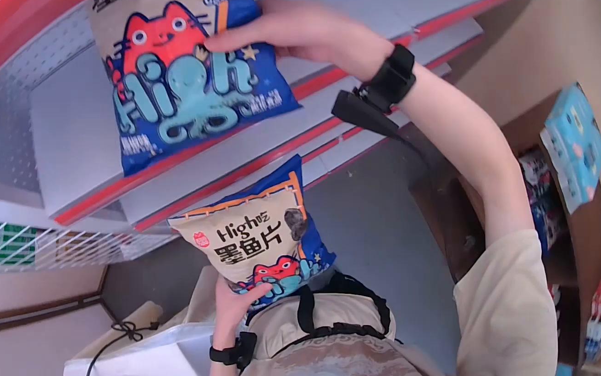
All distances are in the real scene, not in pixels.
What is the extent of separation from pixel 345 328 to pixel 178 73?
1.572ft

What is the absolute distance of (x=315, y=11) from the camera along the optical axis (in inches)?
8.34

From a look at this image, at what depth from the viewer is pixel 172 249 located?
4.643 feet

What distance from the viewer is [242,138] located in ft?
2.12

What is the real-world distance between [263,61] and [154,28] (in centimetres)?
10.7

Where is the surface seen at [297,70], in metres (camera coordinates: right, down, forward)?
(0.000, -0.170, 0.389)

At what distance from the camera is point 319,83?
0.42 meters

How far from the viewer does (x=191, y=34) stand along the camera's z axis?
21.1 centimetres

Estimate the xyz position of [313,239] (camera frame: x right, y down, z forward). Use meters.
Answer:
(0.024, 0.087, 0.476)

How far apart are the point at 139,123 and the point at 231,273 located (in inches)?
10.67

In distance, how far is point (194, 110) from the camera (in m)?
0.24

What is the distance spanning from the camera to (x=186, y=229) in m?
0.38

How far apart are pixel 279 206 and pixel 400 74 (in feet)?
0.81

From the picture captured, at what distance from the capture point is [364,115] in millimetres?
279

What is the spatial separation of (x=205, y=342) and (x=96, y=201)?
0.40m

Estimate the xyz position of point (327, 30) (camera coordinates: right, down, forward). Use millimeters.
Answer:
(29, -135, 219)

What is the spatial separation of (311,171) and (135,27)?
3.935 ft

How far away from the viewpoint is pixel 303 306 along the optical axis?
1.744 feet
